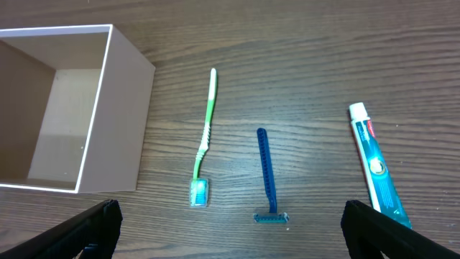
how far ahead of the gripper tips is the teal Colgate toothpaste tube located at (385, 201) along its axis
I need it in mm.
Roughly 126 mm ahead of the tips.
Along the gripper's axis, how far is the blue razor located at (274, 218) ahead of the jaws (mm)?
Approximately 128 mm.
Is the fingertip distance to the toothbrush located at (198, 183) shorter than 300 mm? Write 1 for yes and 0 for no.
1
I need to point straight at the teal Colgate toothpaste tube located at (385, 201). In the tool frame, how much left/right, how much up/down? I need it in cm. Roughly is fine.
Move 17 cm to the right and 11 cm down.
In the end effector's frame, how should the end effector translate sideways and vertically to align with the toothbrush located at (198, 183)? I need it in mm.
Aligning the claw with the toothbrush located at (198, 183) in the gripper frame takes 38 mm to the left and 113 mm down.
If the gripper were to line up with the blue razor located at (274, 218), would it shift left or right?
Looks like right.
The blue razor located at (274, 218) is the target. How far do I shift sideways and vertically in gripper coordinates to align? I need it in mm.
In the end effector's frame, pointing the fingers straight at the blue razor located at (274, 218) calls for a shift of 52 mm to the right and 133 mm down.
